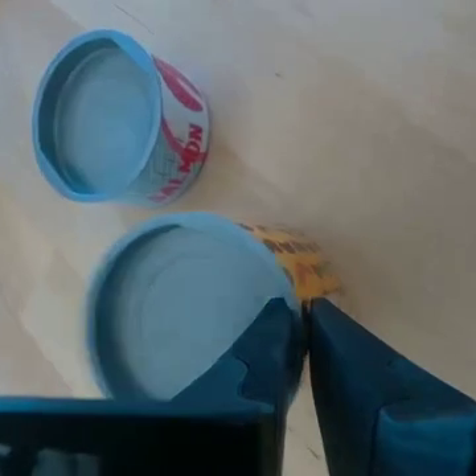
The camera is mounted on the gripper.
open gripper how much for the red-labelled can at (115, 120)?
0.063 m
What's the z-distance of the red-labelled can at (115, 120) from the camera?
0.149 m
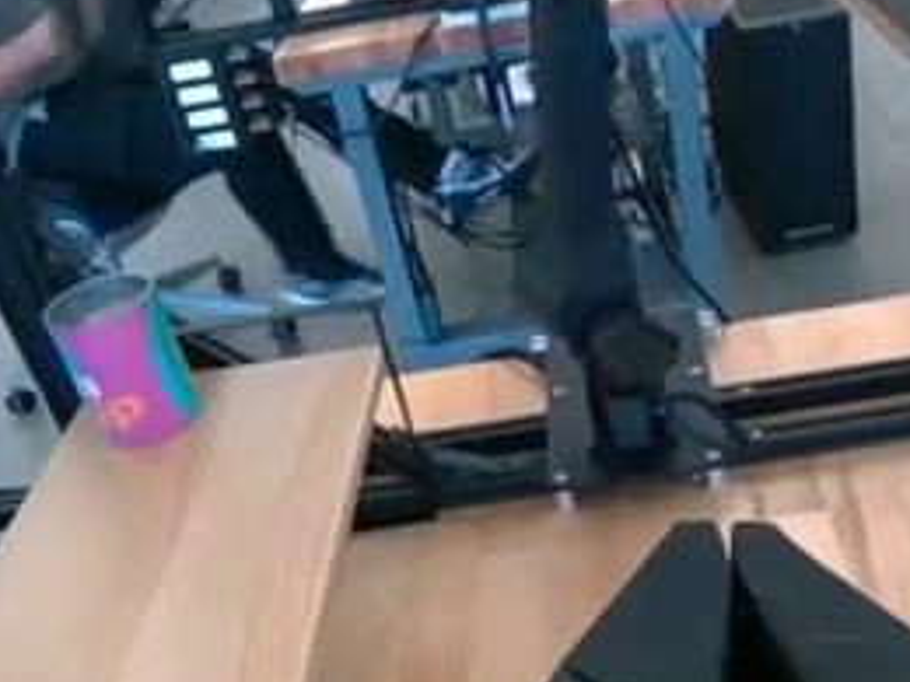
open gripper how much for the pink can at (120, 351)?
0.058 m
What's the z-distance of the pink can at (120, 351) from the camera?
0.641 m
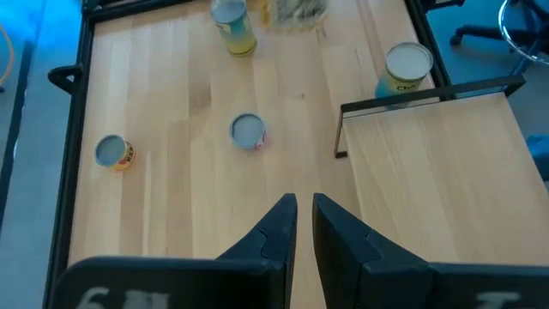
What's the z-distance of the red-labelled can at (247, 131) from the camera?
0.506 m
